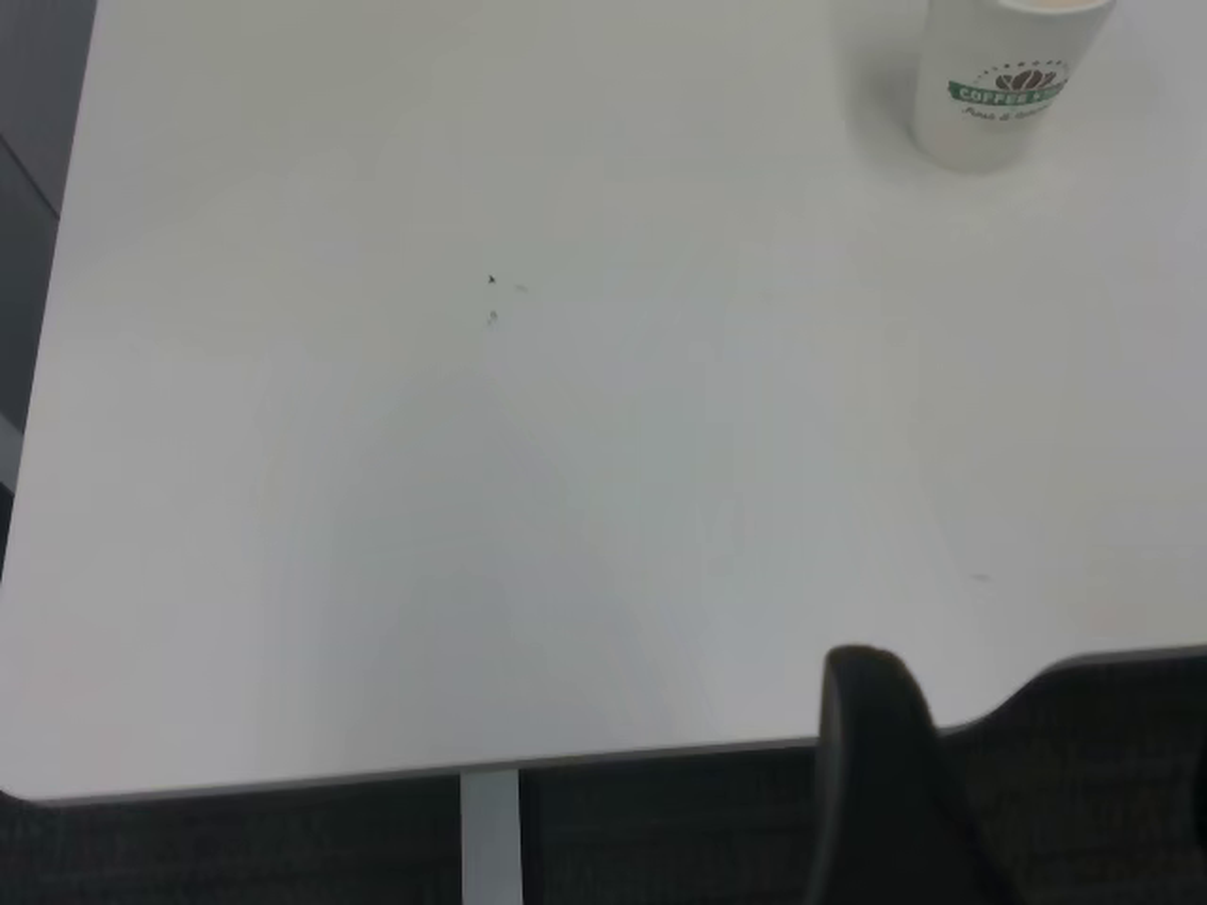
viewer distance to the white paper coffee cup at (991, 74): 0.516 meters
